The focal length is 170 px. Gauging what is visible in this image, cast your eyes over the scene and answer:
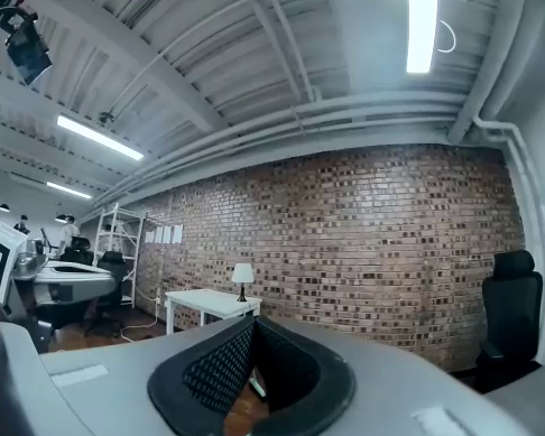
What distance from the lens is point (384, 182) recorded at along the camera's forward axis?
1.543 meters

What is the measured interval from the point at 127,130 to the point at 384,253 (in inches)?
150.24

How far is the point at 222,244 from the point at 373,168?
191.5cm

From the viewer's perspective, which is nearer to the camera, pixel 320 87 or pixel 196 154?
pixel 320 87

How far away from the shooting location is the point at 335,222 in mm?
1610

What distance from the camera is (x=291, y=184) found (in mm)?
1910

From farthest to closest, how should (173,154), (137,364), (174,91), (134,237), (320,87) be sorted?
(134,237), (173,154), (320,87), (174,91), (137,364)

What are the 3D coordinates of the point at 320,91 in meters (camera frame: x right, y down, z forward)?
(0.500, -1.288, 1.503)

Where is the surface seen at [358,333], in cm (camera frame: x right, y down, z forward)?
(79.2, 100.9, 123.5)

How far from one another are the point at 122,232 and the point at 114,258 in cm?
119.5

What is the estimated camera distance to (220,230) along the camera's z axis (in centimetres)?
208.3

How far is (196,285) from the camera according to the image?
1.975 metres

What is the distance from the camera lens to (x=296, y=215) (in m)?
1.775

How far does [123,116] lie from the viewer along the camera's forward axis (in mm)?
1754

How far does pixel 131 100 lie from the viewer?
1559 mm

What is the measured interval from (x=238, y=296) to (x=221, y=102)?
92.20 inches

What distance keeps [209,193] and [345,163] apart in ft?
6.007

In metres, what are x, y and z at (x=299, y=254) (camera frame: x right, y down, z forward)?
(0.277, 0.365, 1.642)

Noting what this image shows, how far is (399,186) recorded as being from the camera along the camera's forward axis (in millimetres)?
1474

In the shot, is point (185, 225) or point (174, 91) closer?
point (174, 91)

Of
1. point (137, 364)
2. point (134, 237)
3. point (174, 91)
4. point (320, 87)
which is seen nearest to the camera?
point (137, 364)

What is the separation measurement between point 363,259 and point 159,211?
3247 mm

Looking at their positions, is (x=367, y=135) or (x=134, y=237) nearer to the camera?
(x=367, y=135)
